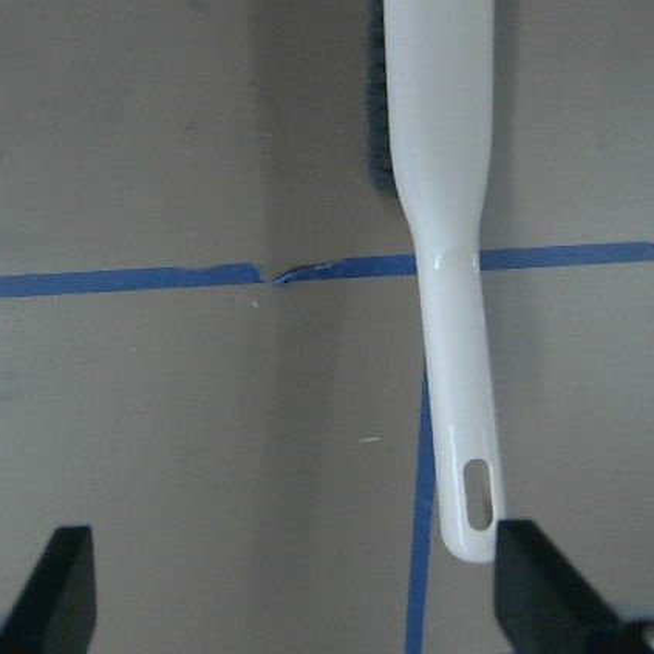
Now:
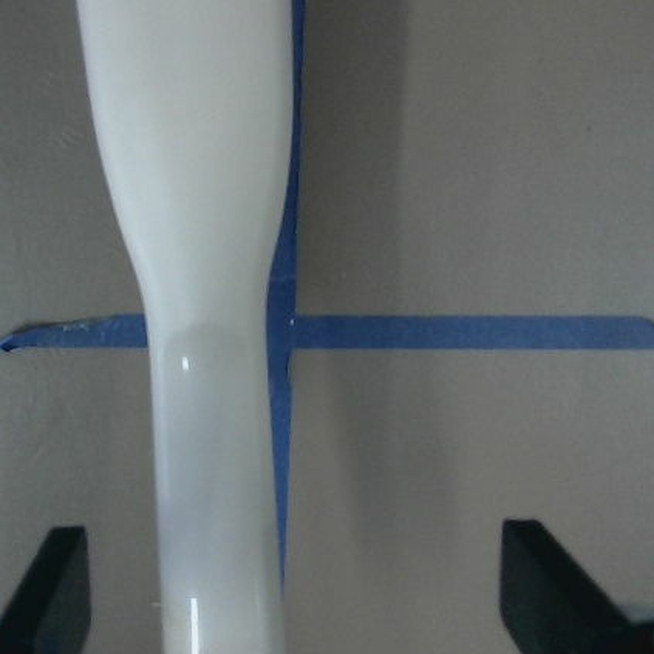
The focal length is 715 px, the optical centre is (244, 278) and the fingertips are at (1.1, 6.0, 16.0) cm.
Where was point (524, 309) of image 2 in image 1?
[582, 240]
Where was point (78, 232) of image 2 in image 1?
[328, 211]
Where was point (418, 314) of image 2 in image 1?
[524, 247]
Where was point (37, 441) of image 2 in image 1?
[298, 340]
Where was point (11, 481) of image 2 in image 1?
[281, 367]
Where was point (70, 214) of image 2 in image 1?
[324, 200]
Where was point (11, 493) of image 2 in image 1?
[281, 375]
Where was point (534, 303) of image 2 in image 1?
[587, 236]
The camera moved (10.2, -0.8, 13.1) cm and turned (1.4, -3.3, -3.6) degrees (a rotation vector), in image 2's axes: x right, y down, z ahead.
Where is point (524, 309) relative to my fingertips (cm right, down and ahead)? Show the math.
Same point in image 1: (582, 240)
Lens distortion: small
Without the rotation = (582, 240) rotated by (-1.4, 3.3, 3.6) degrees = (635, 280)
Disparity in x = 635 - 524 = 111 px
Pixels from centre = 635 - 244 = 391 px
Depth = (focal length * move right - pixels from centre * move ahead) / disparity = (715 * 10.2 - 391 * 13.1) / 111 = (7293 - 5122.1) / 111 = 2170.9 / 111 = 19.6 cm
Right of the camera = (x - centre x) * depth / focal length = (524 - 244) * 19.6 / 715 = 7.7 cm
Down from the camera = (y - centre y) * depth / focal length = (309 - 278) * 19.6 / 715 = 0.8 cm
Offset = (right, down, depth) - fingertips = (7.7, 0.8, 19.6) - (1.1, 6.0, 16.0) = (6.6, -5.2, 3.6) cm
If I closed now, would that point be between the fingertips? no
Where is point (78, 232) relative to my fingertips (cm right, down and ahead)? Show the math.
Same point in image 1: (328, 211)
Lens distortion: small
Without the rotation = (328, 211) rotated by (-1.4, 3.3, 3.6) degrees = (373, 235)
Disparity in x = 373 - 78 = 295 px
Pixels from centre = 373 - 244 = 129 px
Depth = (focal length * move right - pixels from centre * move ahead) / disparity = (715 * 10.2 - 129 * 13.1) / 295 = (7293 - 1689.9) / 295 = 5603.1 / 295 = 19.0 cm
Right of the camera = (x - centre x) * depth / focal length = (78 - 244) * 19.0 / 715 = -4.4 cm
Down from the camera = (y - centre y) * depth / focal length = (232 - 278) * 19.0 / 715 = -1.2 cm
Offset = (right, down, depth) - fingertips = (-4.4, -1.2, 19.0) - (1.1, 6.0, 16.0) = (-5.5, -7.2, 3.0) cm
If I closed now, would that point be between the fingertips? no
